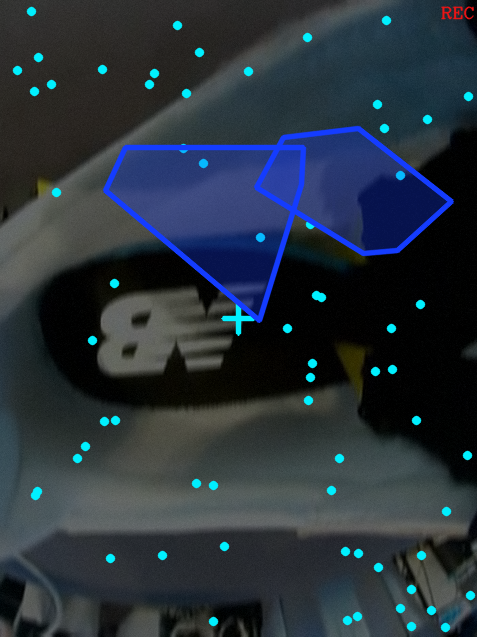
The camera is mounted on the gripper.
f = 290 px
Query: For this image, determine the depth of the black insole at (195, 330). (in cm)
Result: 9.3 centimeters.
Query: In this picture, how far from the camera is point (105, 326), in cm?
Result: 8.7 centimeters.
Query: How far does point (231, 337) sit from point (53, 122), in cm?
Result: 14.2 centimeters.
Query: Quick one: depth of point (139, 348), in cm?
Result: 9.1 centimeters.
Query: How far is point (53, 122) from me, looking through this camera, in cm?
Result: 10.0 centimeters.
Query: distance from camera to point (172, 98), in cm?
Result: 10.4 centimeters.
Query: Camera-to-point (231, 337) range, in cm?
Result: 9.5 centimeters.
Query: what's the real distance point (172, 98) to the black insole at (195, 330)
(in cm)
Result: 11.0 centimeters.
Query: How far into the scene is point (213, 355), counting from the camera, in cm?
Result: 9.6 centimeters.
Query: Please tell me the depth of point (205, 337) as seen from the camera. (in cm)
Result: 9.4 centimeters.
